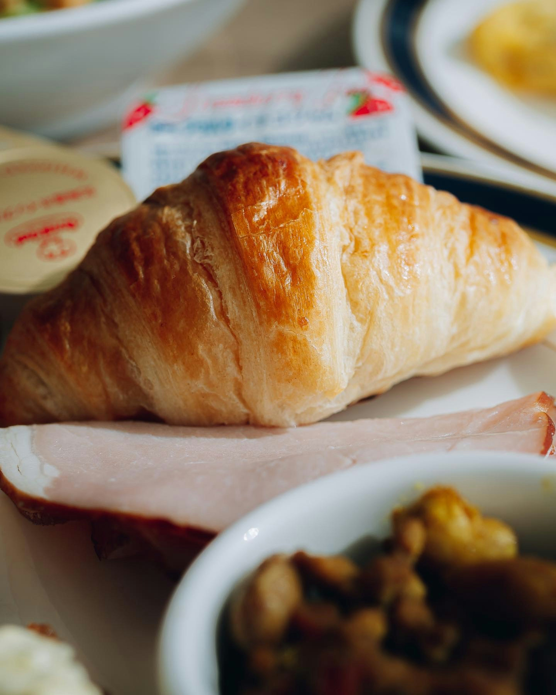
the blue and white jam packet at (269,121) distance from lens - 20 centimetres.
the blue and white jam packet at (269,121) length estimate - 5 centimetres.
